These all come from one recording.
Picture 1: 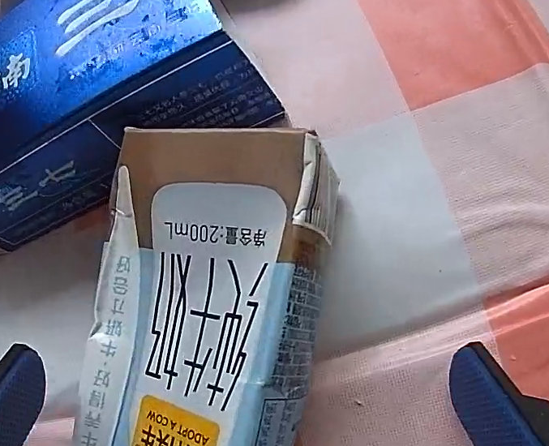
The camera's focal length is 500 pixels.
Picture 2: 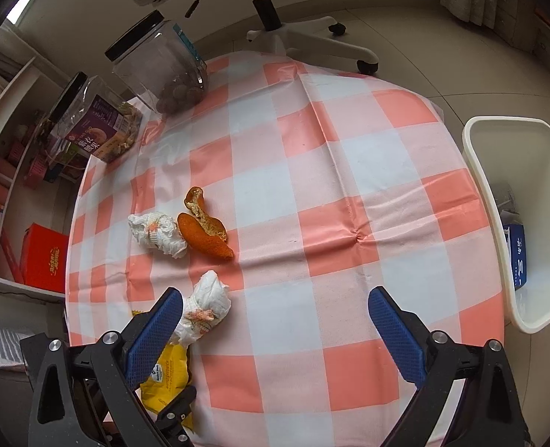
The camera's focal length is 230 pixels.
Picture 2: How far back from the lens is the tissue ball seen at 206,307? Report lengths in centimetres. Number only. 16.6
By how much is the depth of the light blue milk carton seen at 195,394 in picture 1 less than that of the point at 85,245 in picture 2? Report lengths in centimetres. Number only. 19.5
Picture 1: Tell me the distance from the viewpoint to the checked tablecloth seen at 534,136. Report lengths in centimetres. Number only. 12.8
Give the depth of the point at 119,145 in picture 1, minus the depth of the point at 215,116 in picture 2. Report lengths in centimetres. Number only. -13.0
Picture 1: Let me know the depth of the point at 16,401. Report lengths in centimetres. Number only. 9.4
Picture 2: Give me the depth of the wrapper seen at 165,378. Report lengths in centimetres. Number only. 16.2
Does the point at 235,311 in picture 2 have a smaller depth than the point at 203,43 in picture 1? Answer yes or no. No
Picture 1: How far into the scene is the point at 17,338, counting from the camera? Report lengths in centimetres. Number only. 15.3
